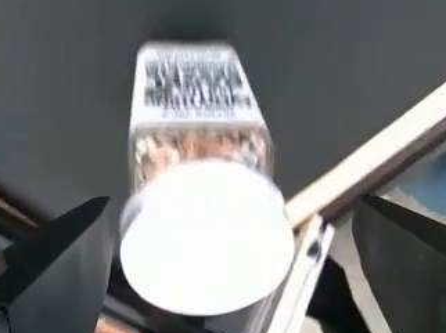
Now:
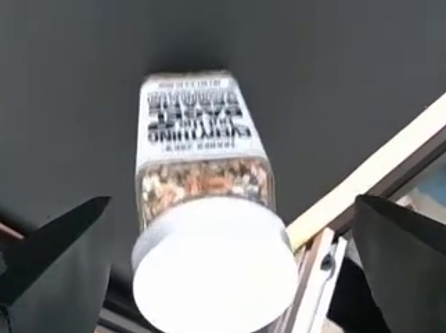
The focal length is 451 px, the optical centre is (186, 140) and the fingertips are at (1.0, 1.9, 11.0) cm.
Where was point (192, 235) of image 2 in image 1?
[186, 201]
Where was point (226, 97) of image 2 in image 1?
[226, 67]
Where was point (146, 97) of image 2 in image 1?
[143, 62]
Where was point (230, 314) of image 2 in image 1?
[222, 286]
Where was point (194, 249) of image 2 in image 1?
[187, 216]
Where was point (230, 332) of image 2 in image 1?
[218, 307]
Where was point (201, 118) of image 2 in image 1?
[200, 85]
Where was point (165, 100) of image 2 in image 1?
[163, 66]
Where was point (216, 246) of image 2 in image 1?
[211, 214]
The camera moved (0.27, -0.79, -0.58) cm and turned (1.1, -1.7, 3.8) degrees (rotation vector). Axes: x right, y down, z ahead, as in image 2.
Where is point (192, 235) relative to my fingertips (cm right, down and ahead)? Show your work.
Same point in image 1: (186, 201)
Lens distortion: small
Corrected for the turn = (186, 201) rotated by (-1.1, 1.7, -3.8) degrees = (204, 209)
Disparity in y = 209 − 235 = -26 px
Pixels from centre = 209 − 140 = 69 px
Depth = (focal length × move down − pixels from centre × move ahead) / disparity = (451 × (-0.79) − 69 × (-0.58)) / (-26) = (-356.29 − (-40.02)) / (-26) = -316.27 / (-26) = 12.2 cm
Right of the camera = (x − centre x) × depth / focal length = (192 − 186) × 12.2 / 451 = 0.2 cm
Down from the camera = (y − centre y) × depth / focal length = (235 − 140) × 12.2 / 451 = 2.6 cm
From the fingertips = (right, down, depth) − fingertips = (0.2, 2.6, 12.2) − (1.0, 1.9, 11.0) = (-0.8, 0.7, 1.2) cm
Between the fingers? maybe
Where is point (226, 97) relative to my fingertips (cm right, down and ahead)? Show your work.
Same point in image 1: (226, 67)
Lens distortion: small
Corrected for the turn = (226, 67) rotated by (-1.1, 1.7, -3.8) degrees = (235, 73)
Disparity in y = 73 − 97 = -24 px
Pixels from centre = 73 − 140 = -67 px
Depth = (focal length × move down − pixels from centre × move ahead) / disparity = (451 × (-0.79) − (-67) × (-0.58)) / (-24) = (-356.29 − 38.86) / (-24) = -395.15 / (-24) = 16.5 cm
Right of the camera = (x − centre x) × depth / focal length = (226 − 186) × 16.5 / 451 = 1.5 cm
Down from the camera = (y − centre y) × depth / focal length = (97 − 140) × 16.5 / 451 = -1.6 cm
From the fingertips = (right, down, depth) − fingertips = (1.5, -1.6, 16.5) − (1.0, 1.9, 11.0) = (0.5, -3.5, 5.5) cm
Between the fingers? no
